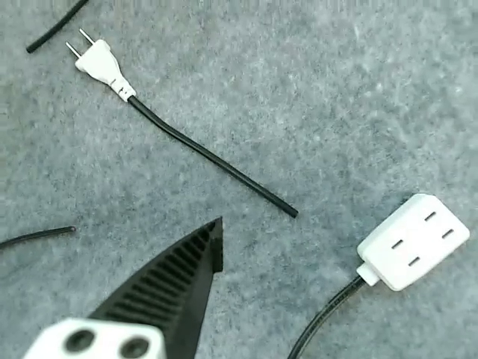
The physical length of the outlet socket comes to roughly 56 mm.
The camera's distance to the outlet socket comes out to 173 mm.
